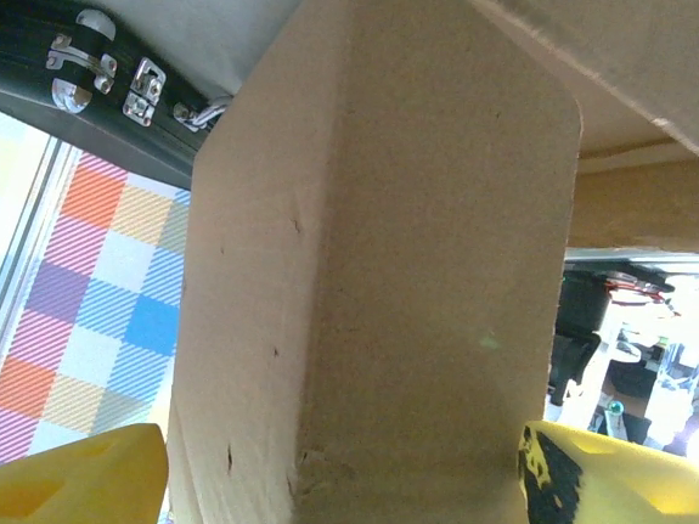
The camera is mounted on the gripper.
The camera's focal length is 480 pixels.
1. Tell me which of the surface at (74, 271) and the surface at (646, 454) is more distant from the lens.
The surface at (74, 271)
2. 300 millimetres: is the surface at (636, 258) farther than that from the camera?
Yes
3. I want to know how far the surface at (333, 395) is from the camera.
85 millimetres
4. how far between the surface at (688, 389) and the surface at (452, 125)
1014 millimetres
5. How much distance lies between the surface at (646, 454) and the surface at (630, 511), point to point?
18 millimetres
